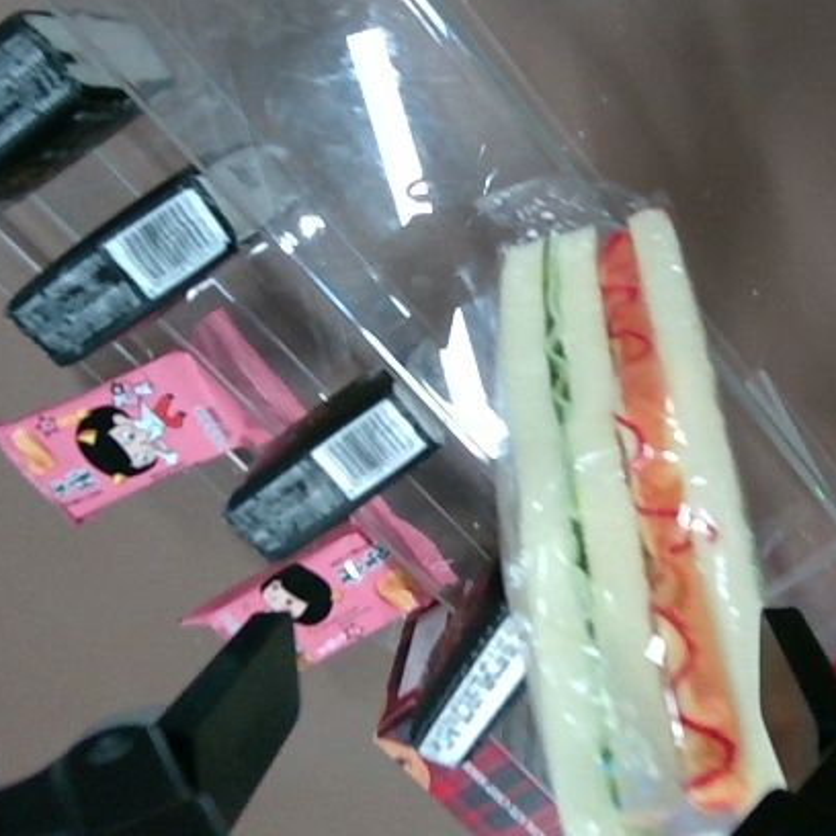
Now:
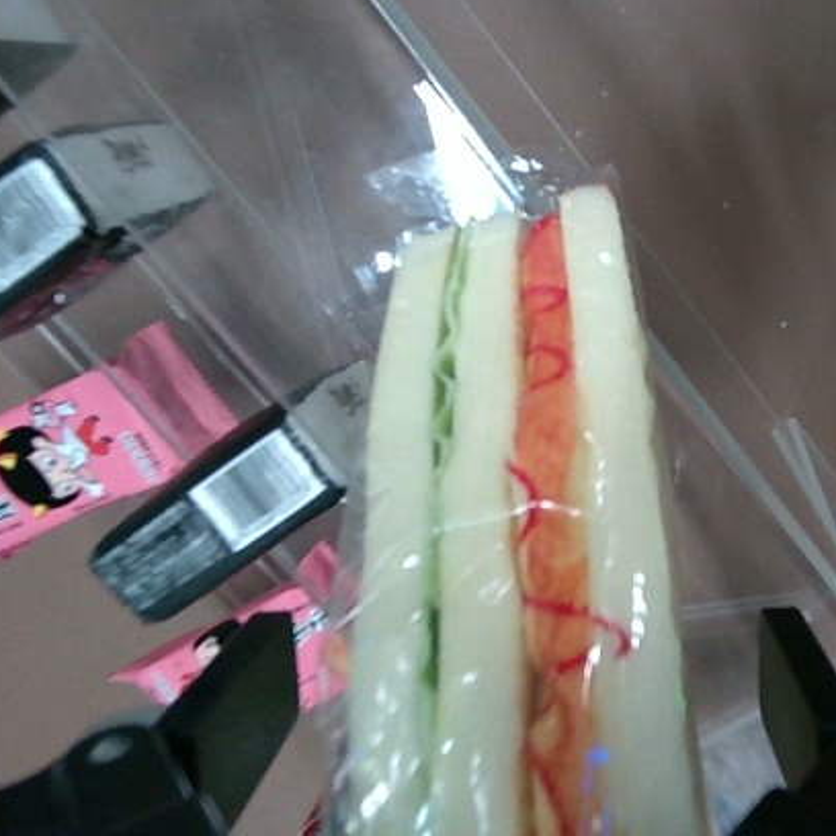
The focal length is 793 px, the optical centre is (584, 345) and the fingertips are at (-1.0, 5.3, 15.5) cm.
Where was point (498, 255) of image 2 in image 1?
[582, 261]
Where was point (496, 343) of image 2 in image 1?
[591, 329]
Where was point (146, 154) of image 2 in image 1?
[255, 175]
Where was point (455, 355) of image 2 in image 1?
[562, 340]
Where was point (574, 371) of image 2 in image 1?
[656, 350]
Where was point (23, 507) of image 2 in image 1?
[103, 477]
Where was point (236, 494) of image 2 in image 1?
[351, 453]
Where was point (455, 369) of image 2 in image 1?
[564, 351]
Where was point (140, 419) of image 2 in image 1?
[214, 394]
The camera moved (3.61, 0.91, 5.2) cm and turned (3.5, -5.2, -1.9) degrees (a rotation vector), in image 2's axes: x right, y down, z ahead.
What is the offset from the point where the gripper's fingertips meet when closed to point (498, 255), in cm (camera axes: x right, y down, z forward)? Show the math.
Same point in image 1: (582, 261)
Lens distortion: small
Corrected for the turn = (582, 261) rotated by (-3.5, 5.2, 1.9) degrees = (656, 311)
Shift in x = 656 - 498 = 158 px
Pixels from centre = 656 - 584 = 72 px
Depth = (focal length * move right - pixels from centre * move ahead) / shift = (793 * 3.61 - 72 * 5.2) / 158 = (2862.73 - 374.4) / 158 = 2488.33 / 158 = 15.7 cm
Right of the camera = (x - centre x) * depth / focal length = (498 - 584) * 15.7 / 793 = -1.7 cm
Down from the camera = (y - centre y) * depth / focal length = (255 - 345) * 15.7 / 793 = -1.8 cm
From the fingertips = (right, down, depth) - fingertips = (-1.7, -1.8, 15.7) - (-1.0, 5.3, 15.5) = (-0.7, -7.1, 0.2) cm
Would the fingertips close on that exact spot? no
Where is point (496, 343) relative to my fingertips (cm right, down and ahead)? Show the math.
Same point in image 1: (591, 329)
Lens distortion: small
Corrected for the turn = (591, 329) rotated by (-3.5, 5.2, 1.9) degrees = (663, 379)
Shift in x = 663 - 496 = 167 px
Pixels from centre = 663 - 584 = 79 px
Depth = (focal length * move right - pixels from centre * move ahead) / shift = (793 * 3.61 - 79 * 5.2) / 167 = (2862.73 - 410.8) / 167 = 2451.93 / 167 = 14.7 cm
Right of the camera = (x - centre x) * depth / focal length = (496 - 584) * 14.7 / 793 = -1.6 cm
Down from the camera = (y - centre y) * depth / focal length = (343 - 345) * 14.7 / 793 = 0.0 cm
From the fingertips = (right, down, depth) - fingertips = (-1.6, 0.0, 14.7) - (-1.0, 5.3, 15.5) = (-0.6, -5.3, -0.8) cm
Would the fingertips close on that exact spot? no
